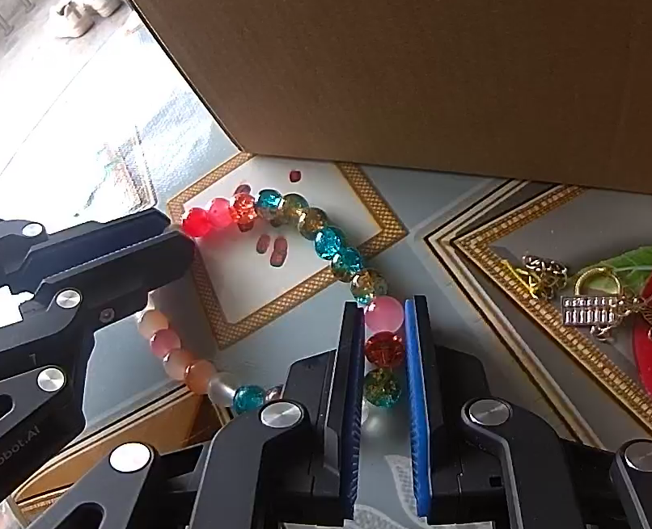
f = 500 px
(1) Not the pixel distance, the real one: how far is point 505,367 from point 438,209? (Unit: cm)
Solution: Just about 5.2 centimetres.
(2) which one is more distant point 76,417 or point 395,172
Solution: The more distant is point 395,172.
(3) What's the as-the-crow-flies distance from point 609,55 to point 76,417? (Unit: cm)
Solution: I'd say 14.8 centimetres.
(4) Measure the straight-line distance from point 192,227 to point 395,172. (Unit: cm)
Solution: The distance is about 7.3 centimetres.
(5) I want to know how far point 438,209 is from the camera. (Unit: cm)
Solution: 14.5 centimetres.
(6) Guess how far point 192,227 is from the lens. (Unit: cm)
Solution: Estimated at 17.0 centimetres.
